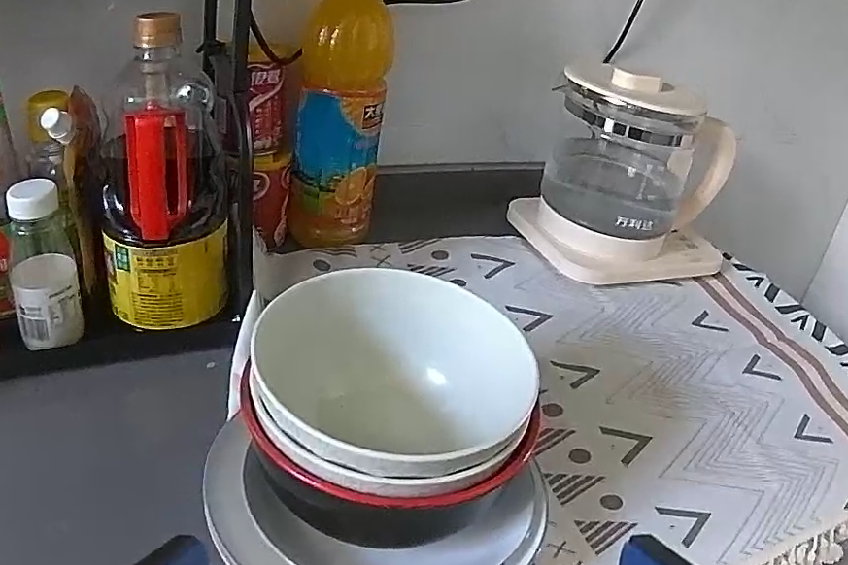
Determine the physical width of the smaller white dish @ column 389, row 370. Give it in cm. Answer in JSON. Answer: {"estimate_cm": 15.5}
How much distance separates the camera from the smaller white dish @ column 389, row 370 in cm? Answer in JSON. Answer: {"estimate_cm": 45.2}
What is the distance between the camera and the orange juice bottle @ column 346, row 63 in cm? Answer in JSON. Answer: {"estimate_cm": 60.4}
How do the patterned cloth @ column 707, row 414 and the plate @ column 508, row 537 compare, which is closer to the camera? Answer in JSON. Answer: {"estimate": "plate"}
